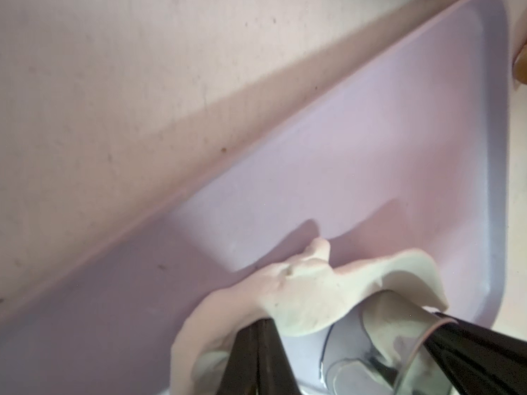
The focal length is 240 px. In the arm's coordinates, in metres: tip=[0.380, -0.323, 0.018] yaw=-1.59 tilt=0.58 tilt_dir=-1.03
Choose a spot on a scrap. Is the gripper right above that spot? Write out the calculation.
Scrap: at (300, 294)
Where the gripper would land: (251, 324)
Gap right in the picture ≈ 0.021 m
Gap up in the picture ≈ 0.010 m
Picture right, in the arm's axes = (cos(yaw), sin(yaw)) = (cos(-1.59), sin(-1.59)) = (-0.019, -1.000)
Picture up, in the arm's axes = (-sin(yaw), cos(yaw)) = (1.000, -0.019)
Move = gap right * picture right + gap up * picture up = 0.021 * (-0.019, -1.000) + 0.010 * (1.000, -0.019) = (0.010, -0.021) m
Goal = tip + move = (0.380, -0.323) + (0.010, -0.021) = (0.390, -0.344) m
Length of the move = sqrt(0.010^2 + (-0.021)^2) = 0.023 m
Lined up (within 0.02 m)? 0.023 >= 0.02, so no
